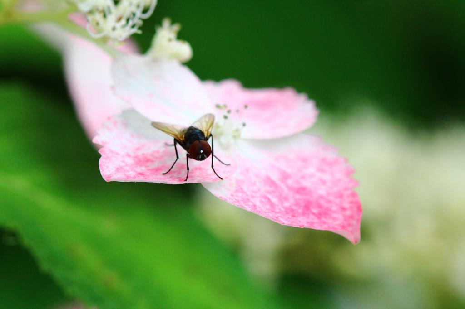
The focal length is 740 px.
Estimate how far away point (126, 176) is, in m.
0.059
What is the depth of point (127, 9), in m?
0.073
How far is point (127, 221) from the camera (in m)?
0.087
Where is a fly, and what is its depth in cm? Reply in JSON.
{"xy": [192, 139], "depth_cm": 6.9}
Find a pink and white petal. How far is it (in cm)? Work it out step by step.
Location: (294, 185)
Edges: (204, 183), (361, 207)
Apparent size = √((361 − 204)² + (207 − 183)²) = 159 px
Physical size ≈ 1.4 cm
Depth = focal length × physical size / apparent size = 740 × 1.4 / 159 = 6.5 cm
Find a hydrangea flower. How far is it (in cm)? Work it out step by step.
Location: (240, 142)
Edges: (114, 90), (359, 201)
Apparent size = √((359 − 114)² + (201 − 90)²) = 269 px
Physical size ≈ 2.5 cm
Depth = focal length × physical size / apparent size = 740 × 2.5 / 269 = 6.9 cm
